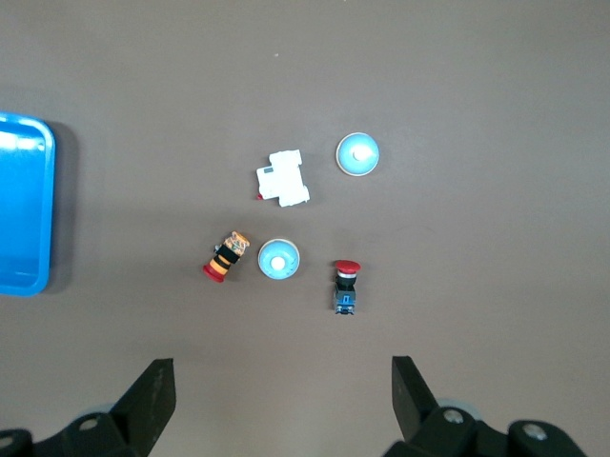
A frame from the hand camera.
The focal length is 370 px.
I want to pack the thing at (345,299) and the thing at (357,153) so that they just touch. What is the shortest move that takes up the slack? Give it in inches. 5.1 in
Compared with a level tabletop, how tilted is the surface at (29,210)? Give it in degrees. 1 degree
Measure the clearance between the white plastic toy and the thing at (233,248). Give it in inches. 2.5 in
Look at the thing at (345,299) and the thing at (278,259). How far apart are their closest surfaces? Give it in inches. 2.2 in
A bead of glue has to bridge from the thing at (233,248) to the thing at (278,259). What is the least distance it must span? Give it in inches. 0.7 in
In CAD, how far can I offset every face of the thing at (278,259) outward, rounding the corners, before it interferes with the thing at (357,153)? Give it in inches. 5.2 in
